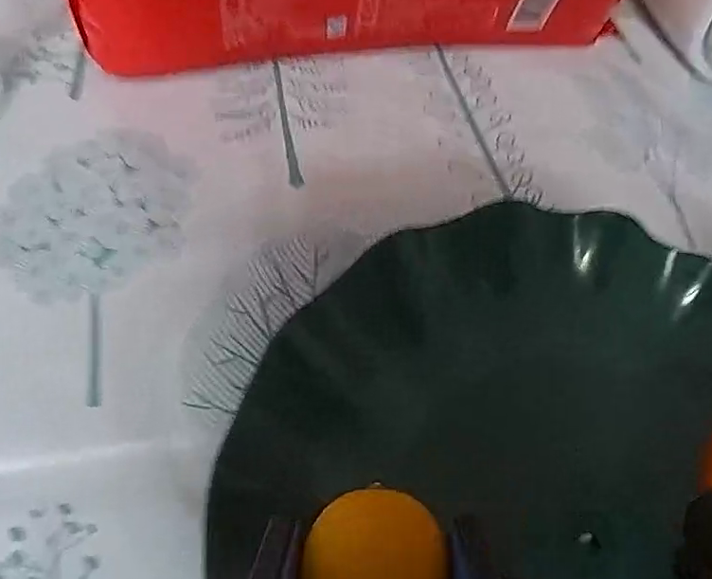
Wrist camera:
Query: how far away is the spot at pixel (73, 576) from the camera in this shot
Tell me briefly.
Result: It's 6.0 in away.
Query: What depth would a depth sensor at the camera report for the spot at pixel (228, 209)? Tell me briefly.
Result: It's about 8.8 in away.
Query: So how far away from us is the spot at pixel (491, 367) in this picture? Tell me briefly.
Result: 7.5 in or so.
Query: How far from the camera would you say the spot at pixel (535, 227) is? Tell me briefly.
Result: 7.9 in from the camera.
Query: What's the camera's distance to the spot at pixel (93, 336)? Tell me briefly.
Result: Its depth is about 7.6 in.
